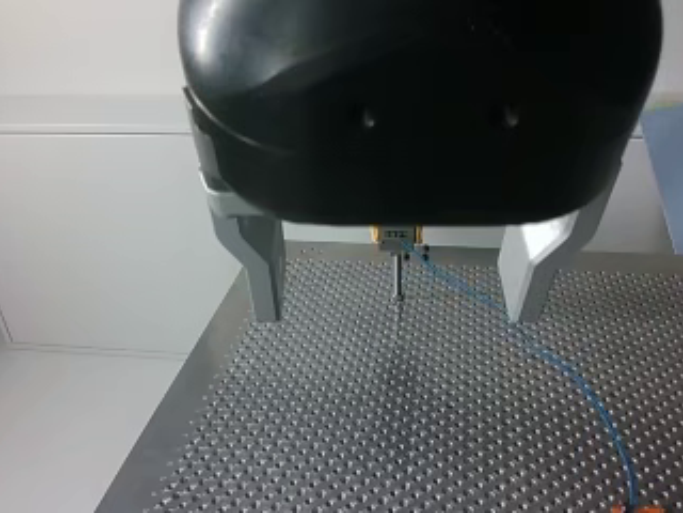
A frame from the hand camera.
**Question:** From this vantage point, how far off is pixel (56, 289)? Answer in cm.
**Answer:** 186.9 cm

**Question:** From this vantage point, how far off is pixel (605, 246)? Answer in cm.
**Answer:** 147.6 cm

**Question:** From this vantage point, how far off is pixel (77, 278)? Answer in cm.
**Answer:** 183.7 cm

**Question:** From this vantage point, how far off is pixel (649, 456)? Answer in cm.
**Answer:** 64.4 cm

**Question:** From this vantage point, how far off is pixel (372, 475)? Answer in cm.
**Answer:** 64.0 cm

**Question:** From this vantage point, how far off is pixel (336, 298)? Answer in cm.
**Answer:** 92.7 cm

